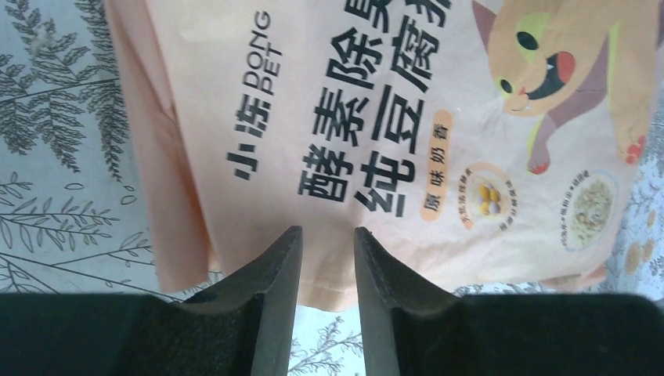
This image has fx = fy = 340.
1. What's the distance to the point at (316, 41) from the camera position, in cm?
That's 14.3 centimeters.
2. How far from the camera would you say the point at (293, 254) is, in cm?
Close to 11.8 centimeters.
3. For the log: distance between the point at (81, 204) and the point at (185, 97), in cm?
About 5.3 centimeters, straight-line.
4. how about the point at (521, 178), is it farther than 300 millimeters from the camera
Nope
